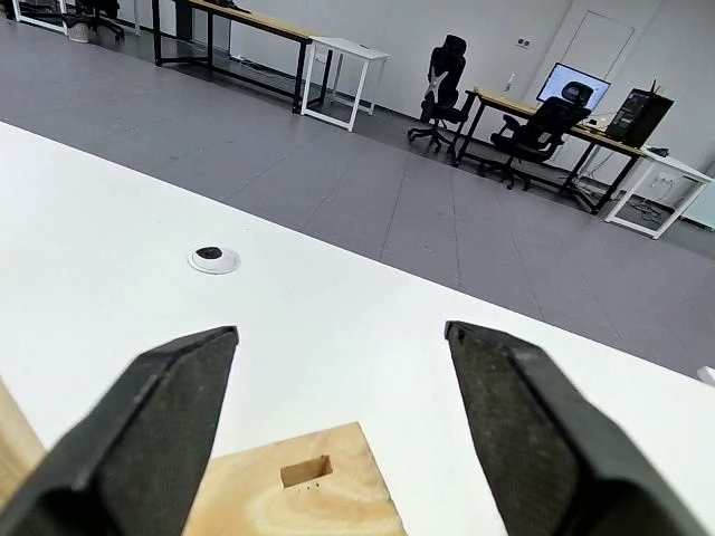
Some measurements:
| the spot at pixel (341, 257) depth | 17.6 in |
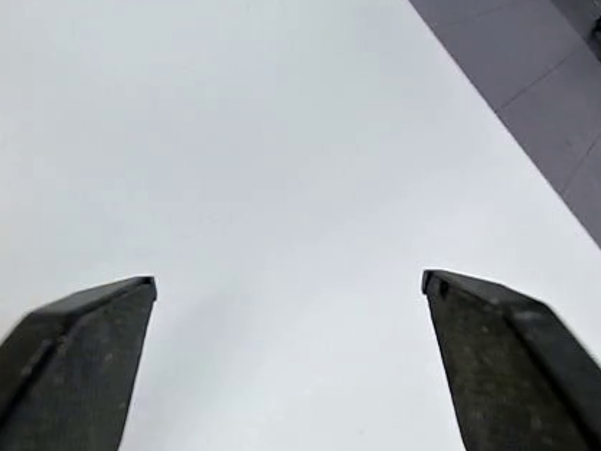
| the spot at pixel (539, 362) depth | 2.3 in |
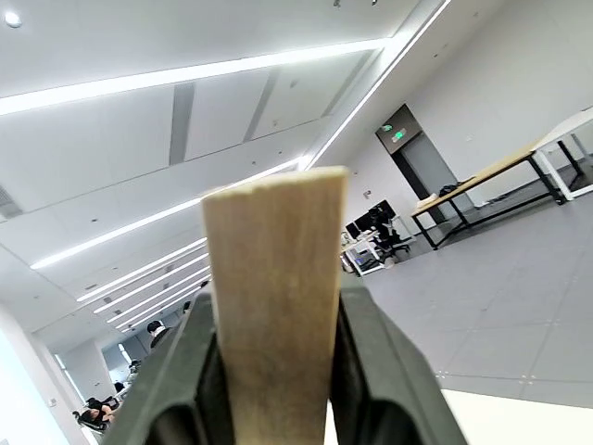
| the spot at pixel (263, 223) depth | 2.1 in |
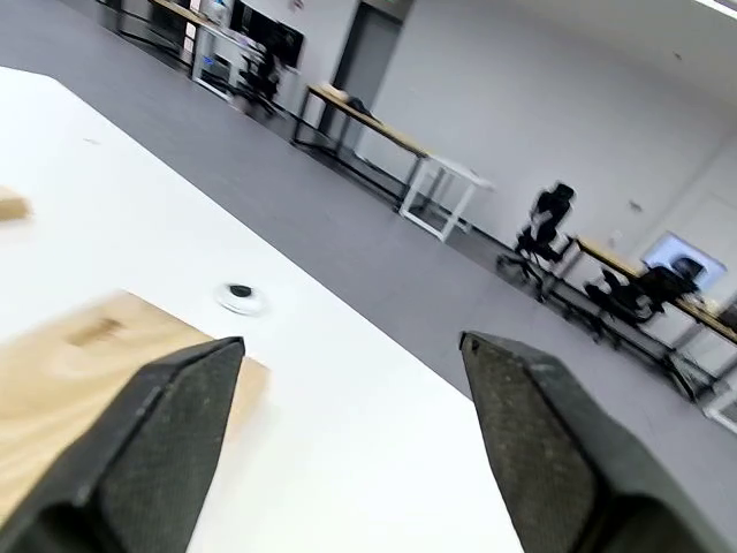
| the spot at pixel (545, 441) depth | 2.4 in |
